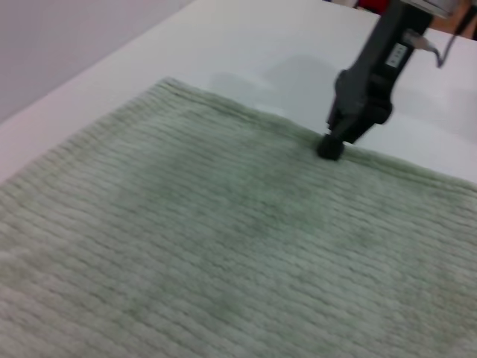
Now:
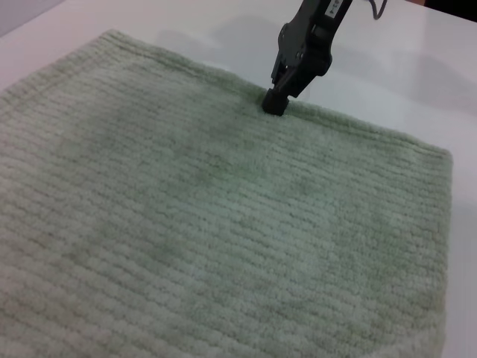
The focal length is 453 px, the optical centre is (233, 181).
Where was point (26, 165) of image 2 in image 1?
[88, 216]
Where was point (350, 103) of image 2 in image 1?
[407, 146]
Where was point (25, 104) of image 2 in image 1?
[87, 154]
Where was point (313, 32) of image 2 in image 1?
[373, 81]
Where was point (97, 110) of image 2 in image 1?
[154, 159]
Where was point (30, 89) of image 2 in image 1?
[91, 139]
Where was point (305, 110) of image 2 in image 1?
[361, 155]
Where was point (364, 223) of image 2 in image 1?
[430, 279]
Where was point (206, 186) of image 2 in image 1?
[262, 238]
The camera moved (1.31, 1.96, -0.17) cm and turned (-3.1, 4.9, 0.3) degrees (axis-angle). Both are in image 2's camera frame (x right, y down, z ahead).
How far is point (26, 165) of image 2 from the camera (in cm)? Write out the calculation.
In image 1: (88, 216)
Lens distortion: small
Without the rotation = (88, 216) rotated by (3.1, -4.9, -0.3) degrees = (45, 193)
Disparity in y = 193 − 165 = 28 px
Pixels from centre = 193 − 181 = 12 px
Depth = (focal length × move down − pixels from centre × move ahead) ÷ disparity = (453 × 1.96 − 12 × (-0.17)) ÷ 28 = (887.88 − (-2.04)) ÷ 28 = 889.92 ÷ 28 = 31.8 cm
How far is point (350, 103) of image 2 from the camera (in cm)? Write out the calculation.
In image 1: (407, 146)
Lens distortion: small
Without the rotation = (407, 146) rotated by (3.1, -4.9, -0.3) degrees = (364, 122)
Disparity in y = 122 − 103 = 19 px
Pixels from centre = 122 − 181 = -59 px
Depth = (focal length × move down − pixels from centre × move ahead) ÷ disparity = (453 × 1.96 − (-59) × (-0.17)) ÷ 19 = (887.88 − 10.03) ÷ 19 = 877.85 ÷ 19 = 46.2 cm
